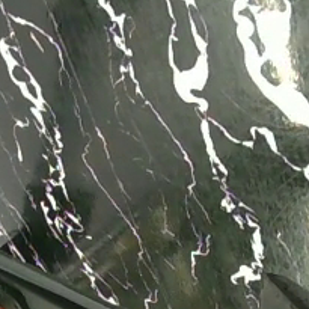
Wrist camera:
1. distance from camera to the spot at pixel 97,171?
32.9 cm
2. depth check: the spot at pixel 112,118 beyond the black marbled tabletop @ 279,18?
Yep
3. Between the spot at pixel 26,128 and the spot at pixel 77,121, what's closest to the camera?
The spot at pixel 77,121
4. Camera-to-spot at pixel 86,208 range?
36.4 cm
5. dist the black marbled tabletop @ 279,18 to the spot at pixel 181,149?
8.8 cm
